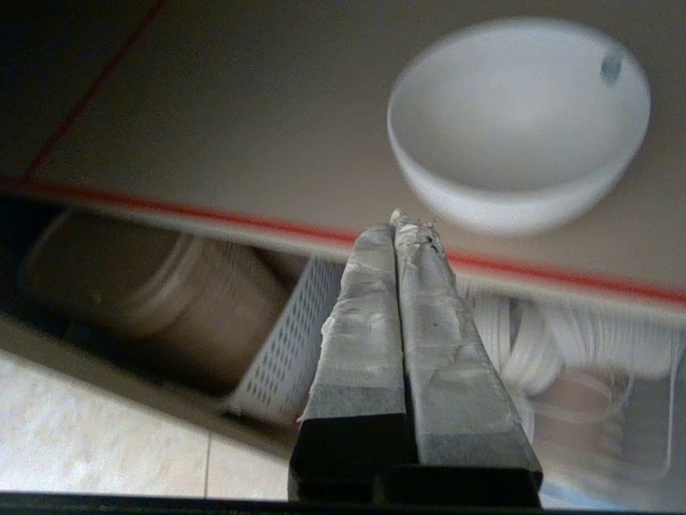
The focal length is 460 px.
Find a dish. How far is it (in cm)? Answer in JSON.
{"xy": [517, 122], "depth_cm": 27.0}
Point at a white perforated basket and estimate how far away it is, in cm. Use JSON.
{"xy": [282, 344], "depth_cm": 54.6}
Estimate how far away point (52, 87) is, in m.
0.46
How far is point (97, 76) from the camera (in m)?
0.45
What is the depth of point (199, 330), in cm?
48.6
